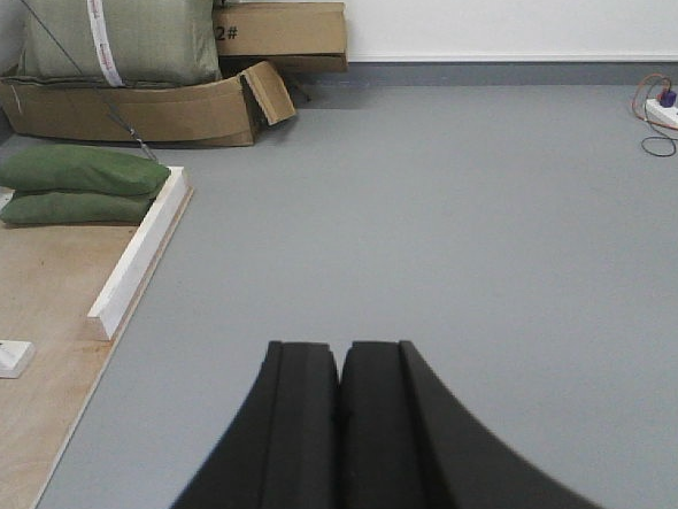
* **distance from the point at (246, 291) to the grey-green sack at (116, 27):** 3.3 feet
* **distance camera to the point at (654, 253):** 5.1 feet
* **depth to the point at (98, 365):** 4.2 feet
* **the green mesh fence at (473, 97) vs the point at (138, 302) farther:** Not in this picture
